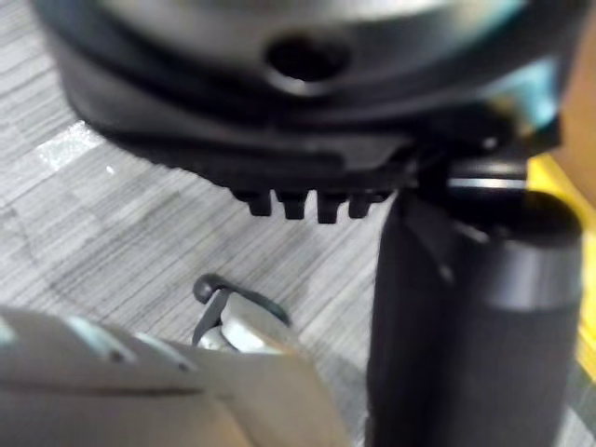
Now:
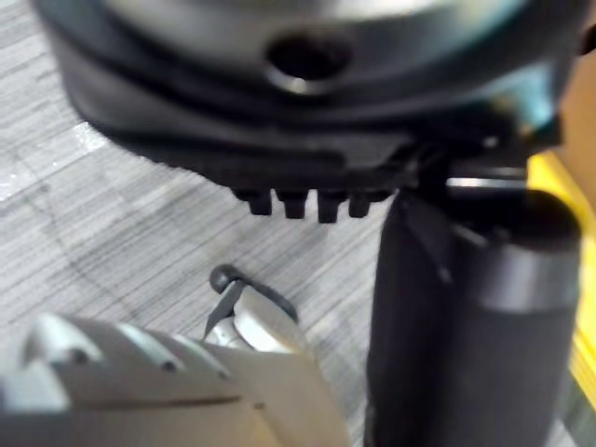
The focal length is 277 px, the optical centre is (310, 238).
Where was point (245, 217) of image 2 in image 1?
[226, 224]
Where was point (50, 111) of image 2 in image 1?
[10, 133]
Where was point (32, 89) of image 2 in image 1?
out of view
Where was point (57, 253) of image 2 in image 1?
[29, 280]
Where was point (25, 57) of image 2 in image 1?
out of view
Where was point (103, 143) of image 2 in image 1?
[69, 161]
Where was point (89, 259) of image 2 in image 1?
[64, 282]
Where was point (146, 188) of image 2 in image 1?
[118, 203]
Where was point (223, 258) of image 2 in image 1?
[206, 267]
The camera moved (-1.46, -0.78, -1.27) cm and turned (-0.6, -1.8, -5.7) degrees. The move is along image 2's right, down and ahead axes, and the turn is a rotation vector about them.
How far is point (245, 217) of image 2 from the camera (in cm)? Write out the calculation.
Match in image 1: (226, 224)
Lens distortion: small
Without the rotation = (226, 224) rotated by (0.6, 1.8, 5.7) degrees = (237, 213)
Disparity in x = 237 - 245 = -8 px, too small to triangulate
Depth by eye ≈ 57.7 cm
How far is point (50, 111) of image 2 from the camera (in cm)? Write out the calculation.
Match in image 1: (10, 133)
Lens distortion: too large to triangulate
Depth by eye ≈ 52.6 cm
